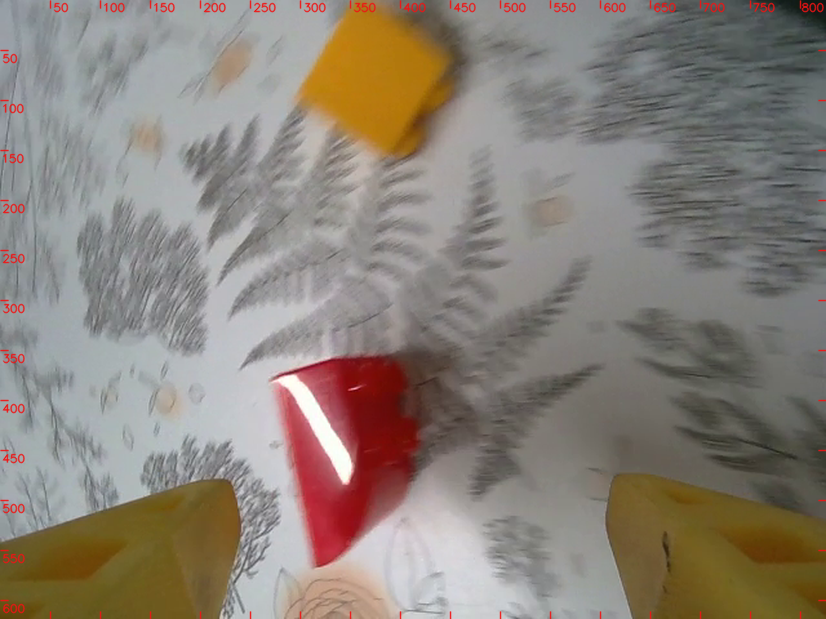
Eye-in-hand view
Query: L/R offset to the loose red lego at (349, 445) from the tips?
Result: 0.7 in to the left.
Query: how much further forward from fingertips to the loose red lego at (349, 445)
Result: 1.0 in.
